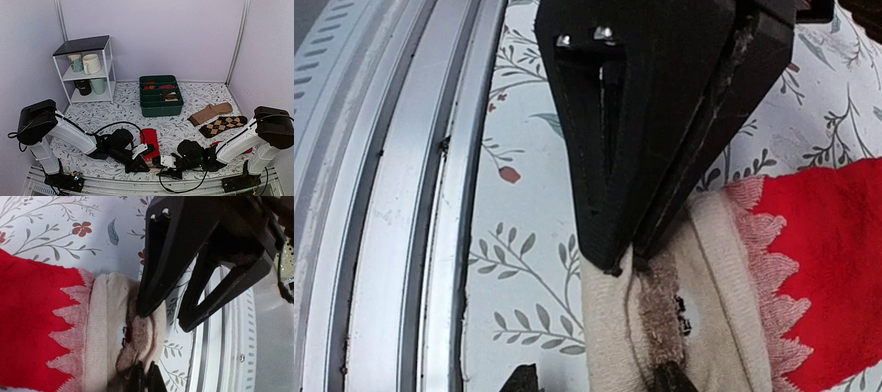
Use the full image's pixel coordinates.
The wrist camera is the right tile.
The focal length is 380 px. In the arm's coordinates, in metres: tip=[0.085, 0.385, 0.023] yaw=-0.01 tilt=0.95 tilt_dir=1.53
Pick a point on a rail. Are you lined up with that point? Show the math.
Rail: pixel (393, 257)
Where the gripper would land, going straight down: (596, 378)
Offset right in the image ≈ -0.070 m
Offset up in the image ≈ 0.037 m
Image right, in the arm's axes = (cos(yaw), sin(yaw)) = (cos(-0.01), sin(-0.01)) = (1.000, -0.010)
Image up, in the arm's axes = (-sin(yaw), cos(yaw)) = (0.010, 1.000)
Move = offset right × image right + offset up × image up = -0.070 × (1.000, -0.010) + 0.037 × (0.010, 1.000) = (-0.070, 0.038) m
Target = tip + move = (0.085, 0.385) + (-0.070, 0.038) = (0.015, 0.423) m
Length of the move = √((-0.070)² + 0.038²) = 0.080 m
Lined up (within 0.02 m)? 0.080 ≥ 0.02, so no
